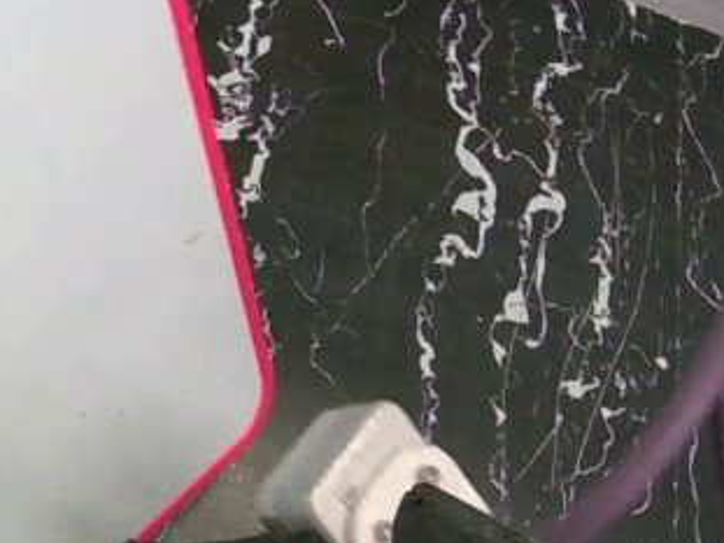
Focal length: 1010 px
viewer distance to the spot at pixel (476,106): 23.5 inches.
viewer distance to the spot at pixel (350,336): 19.2 inches.
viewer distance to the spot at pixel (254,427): 16.6 inches.
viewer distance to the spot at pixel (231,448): 16.1 inches.
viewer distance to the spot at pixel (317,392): 18.2 inches.
